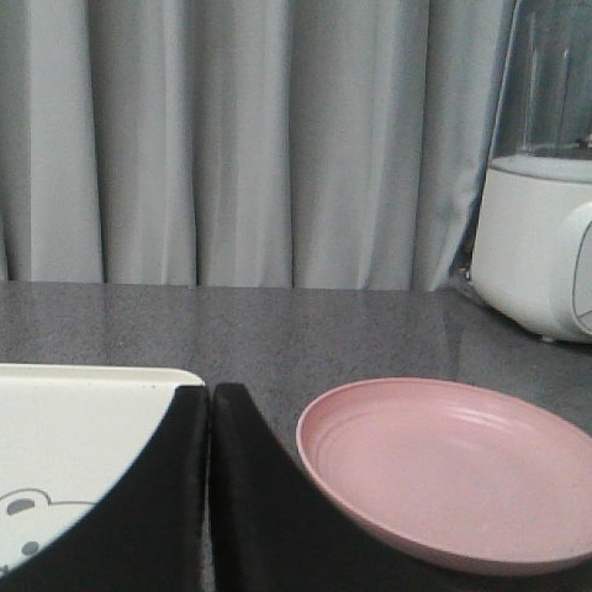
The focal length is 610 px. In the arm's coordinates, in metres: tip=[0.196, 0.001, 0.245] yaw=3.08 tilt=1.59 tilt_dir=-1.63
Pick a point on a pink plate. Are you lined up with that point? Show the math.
Pink plate: pixel (463, 475)
Going straight down, the gripper lands: below the image
Offset right in the image ~ 0.168 m
Offset up in the image ~ 0.226 m
Image right, in the arm's axes = (cos(yaw), sin(yaw)) = (cos(3.08), sin(3.08)) = (-0.998, 0.062)
Image up, in the arm's axes = (-sin(yaw), cos(yaw)) = (-0.062, -0.998)
Move = offset right * image right + offset up * image up = 0.168 * (-0.998, 0.062) + 0.226 * (-0.062, -0.998) = (-0.182, -0.215) m
Goal = tip + move = (0.196, 0.001) + (-0.182, -0.215) = (0.014, -0.214) m
Length of the move = sqrt((-0.182)**2 + (-0.215)**2) = 0.282 m
Lined up (within 0.02 m)? 0.282 >= 0.02, so no
